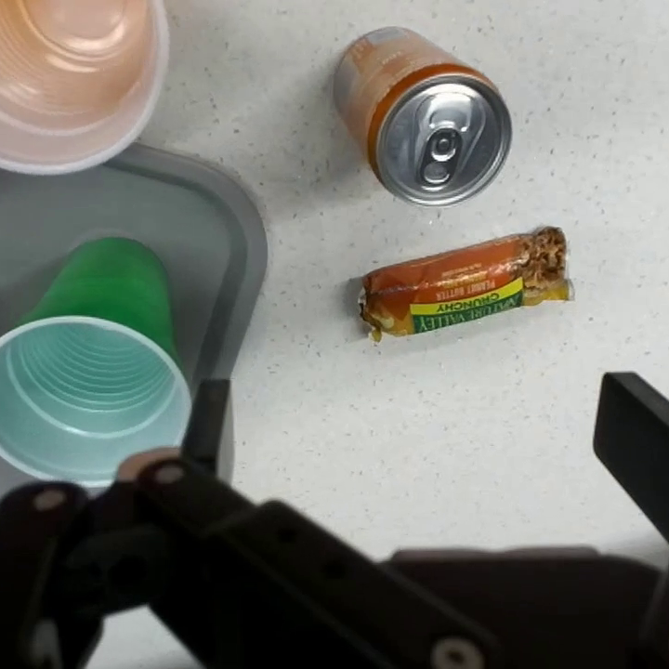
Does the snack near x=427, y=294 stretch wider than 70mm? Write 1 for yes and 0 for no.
0
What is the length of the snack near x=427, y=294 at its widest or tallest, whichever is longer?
around 122mm
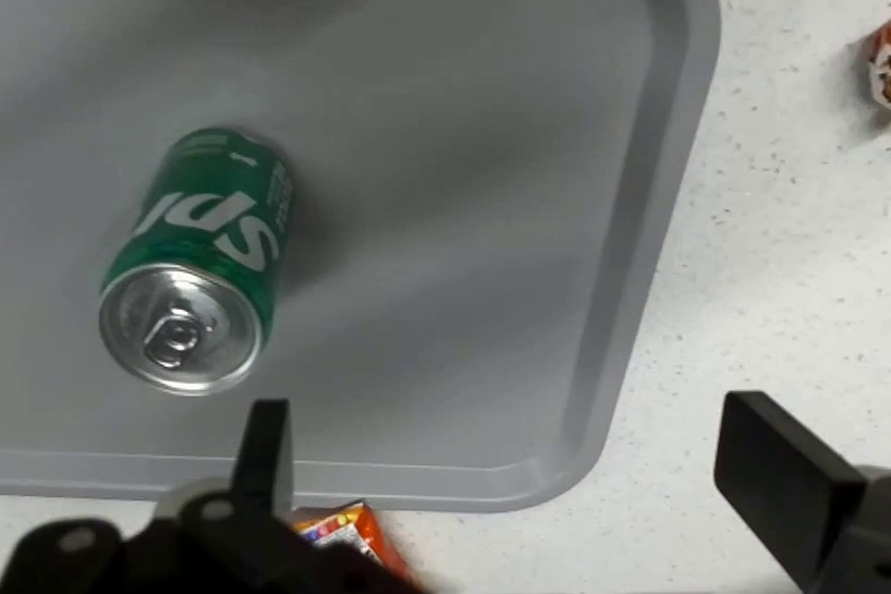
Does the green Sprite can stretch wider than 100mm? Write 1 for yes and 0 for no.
0
